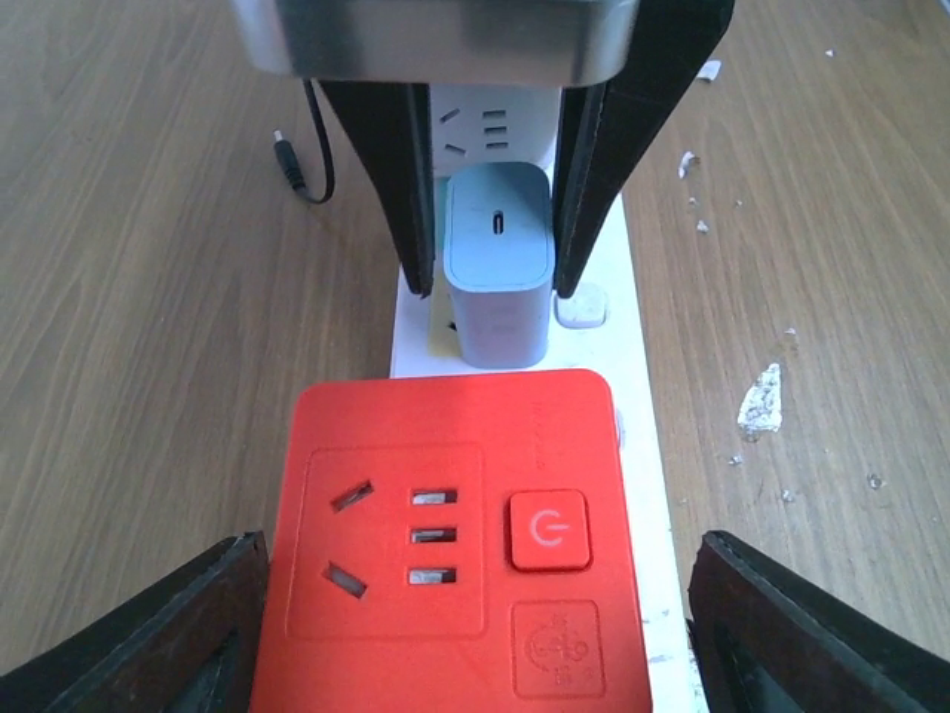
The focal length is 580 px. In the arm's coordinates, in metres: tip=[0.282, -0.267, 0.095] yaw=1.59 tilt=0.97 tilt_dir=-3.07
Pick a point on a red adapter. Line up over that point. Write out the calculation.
Red adapter: at (453, 563)
Spot straight below the gripper: (477, 571)
Gap right in the picture ≈ -0.004 m
Gap up in the picture ≈ 0.000 m
Picture right, in the arm's axes = (cos(yaw), sin(yaw)) = (cos(1.59), sin(1.59)) = (-0.019, 1.000)
Picture up, in the arm's axes = (-sin(yaw), cos(yaw)) = (-1.000, -0.019)
Move = gap right × picture right + gap up × picture up = -0.004 × (-0.019, 1.000) + 0.000 × (-1.000, -0.019) = (0.000, -0.004) m
Goal = tip + move = (0.282, -0.267) + (0.000, -0.004) = (0.282, -0.271) m
Distance to move = √(0.000² + (-0.004)²) = 0.004 m
Lined up already (within 0.02 m)? 0.004 < 0.02, so yes
